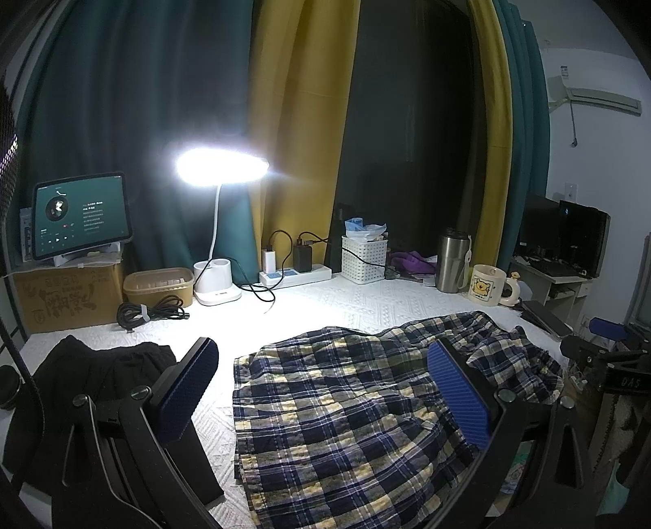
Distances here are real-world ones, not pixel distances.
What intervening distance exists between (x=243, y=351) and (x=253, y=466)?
0.214 metres

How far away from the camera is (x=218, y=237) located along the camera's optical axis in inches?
20.93

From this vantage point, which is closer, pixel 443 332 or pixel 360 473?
pixel 360 473

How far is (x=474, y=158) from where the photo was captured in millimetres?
779

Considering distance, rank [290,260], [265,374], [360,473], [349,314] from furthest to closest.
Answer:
[290,260] → [349,314] → [265,374] → [360,473]

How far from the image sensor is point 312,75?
18.52 inches

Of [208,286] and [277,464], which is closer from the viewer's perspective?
[277,464]

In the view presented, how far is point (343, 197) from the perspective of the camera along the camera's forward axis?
721mm

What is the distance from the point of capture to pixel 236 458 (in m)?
0.173

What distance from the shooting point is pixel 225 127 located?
40.8cm

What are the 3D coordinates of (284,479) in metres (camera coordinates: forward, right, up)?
(0.153, -0.033, -0.179)

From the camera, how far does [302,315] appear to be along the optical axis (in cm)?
49.0

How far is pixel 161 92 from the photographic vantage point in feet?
1.122

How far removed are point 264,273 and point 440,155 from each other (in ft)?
2.511

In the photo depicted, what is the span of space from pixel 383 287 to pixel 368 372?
0.349 metres

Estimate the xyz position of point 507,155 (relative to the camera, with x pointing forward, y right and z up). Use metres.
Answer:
(0.663, 0.690, 0.421)

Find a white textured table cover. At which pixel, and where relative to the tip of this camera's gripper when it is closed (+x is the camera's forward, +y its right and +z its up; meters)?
[325, 301], offset (0.425, 0.007, -0.040)

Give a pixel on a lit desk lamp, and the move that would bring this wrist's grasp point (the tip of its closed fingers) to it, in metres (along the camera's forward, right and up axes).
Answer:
[221,167], offset (0.250, -0.175, 0.210)

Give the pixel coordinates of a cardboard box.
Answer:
[73,296]

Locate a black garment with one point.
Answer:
[94, 370]

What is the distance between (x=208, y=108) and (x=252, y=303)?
0.430 m
